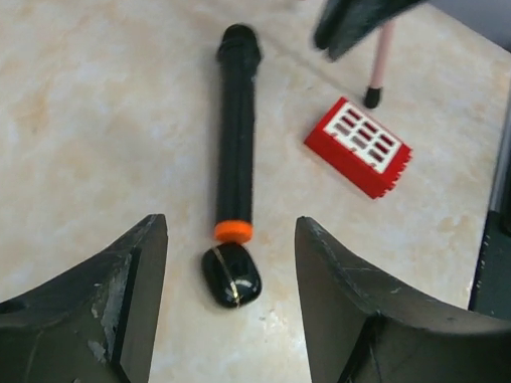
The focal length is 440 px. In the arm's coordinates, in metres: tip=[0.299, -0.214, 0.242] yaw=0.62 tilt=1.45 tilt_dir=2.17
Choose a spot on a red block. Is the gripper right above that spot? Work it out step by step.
Red block: pixel (363, 151)
Spot straight below the gripper: (165, 351)
Gap right in the picture ~ 0.183 m
Gap up in the picture ~ 0.196 m
Picture right, in the arm's axes = (cos(yaw), sin(yaw)) = (cos(0.62), sin(0.62)) = (0.814, 0.581)
Picture up, in the arm's axes = (-sin(yaw), cos(yaw)) = (-0.581, 0.814)
Move = gap right * picture right + gap up * picture up = 0.183 * (0.814, 0.581) + 0.196 * (-0.581, 0.814) = (0.035, 0.266) m
Target = tip + move = (0.299, -0.214) + (0.035, 0.266) = (0.334, 0.052) m
Distance to move = sqrt(0.035**2 + 0.266**2) = 0.268 m
Lined up (within 0.02 m)? 0.268 >= 0.02, so no
